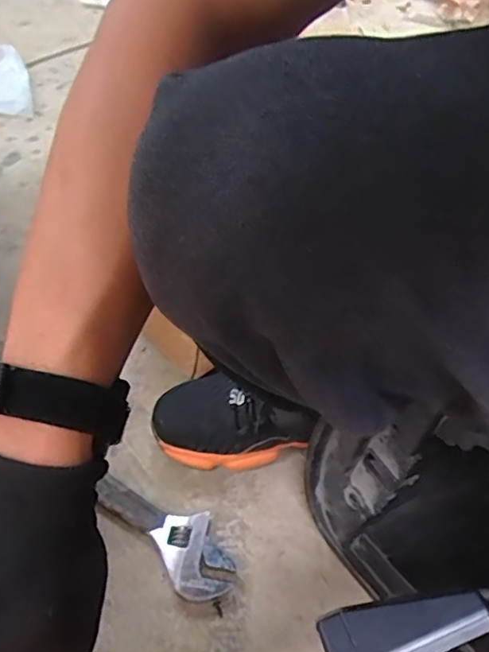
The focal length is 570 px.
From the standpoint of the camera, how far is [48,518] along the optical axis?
8.92 inches

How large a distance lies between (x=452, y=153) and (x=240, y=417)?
1.292 ft

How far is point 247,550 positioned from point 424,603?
0.33 metres

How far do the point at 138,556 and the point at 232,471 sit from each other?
12.4cm

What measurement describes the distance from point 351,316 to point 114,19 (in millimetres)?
173

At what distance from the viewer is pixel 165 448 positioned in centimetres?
58.9

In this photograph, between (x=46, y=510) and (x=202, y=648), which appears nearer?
(x=46, y=510)

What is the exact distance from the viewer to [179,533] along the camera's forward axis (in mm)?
535

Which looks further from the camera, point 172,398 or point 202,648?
point 172,398

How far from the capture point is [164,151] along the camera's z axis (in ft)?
0.57

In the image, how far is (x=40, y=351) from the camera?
23.8 cm

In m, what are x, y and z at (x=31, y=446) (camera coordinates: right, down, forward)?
(-0.088, 0.050, 0.232)

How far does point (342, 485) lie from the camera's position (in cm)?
49.7

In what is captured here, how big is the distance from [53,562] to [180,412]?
35.2cm

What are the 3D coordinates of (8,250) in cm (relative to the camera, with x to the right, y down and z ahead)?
(-33.9, -10.7, 82.1)

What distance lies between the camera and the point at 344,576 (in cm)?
52.3

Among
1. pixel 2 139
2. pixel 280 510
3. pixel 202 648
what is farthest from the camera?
pixel 2 139

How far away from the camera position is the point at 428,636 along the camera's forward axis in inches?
8.84

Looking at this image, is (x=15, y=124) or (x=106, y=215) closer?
(x=106, y=215)

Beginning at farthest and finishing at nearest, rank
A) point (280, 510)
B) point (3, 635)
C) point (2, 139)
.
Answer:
point (2, 139), point (280, 510), point (3, 635)

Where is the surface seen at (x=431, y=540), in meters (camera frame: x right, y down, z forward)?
(0.170, 0.195, 0.505)

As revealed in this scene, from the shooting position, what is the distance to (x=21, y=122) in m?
1.05

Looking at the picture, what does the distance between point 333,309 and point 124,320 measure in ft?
0.36
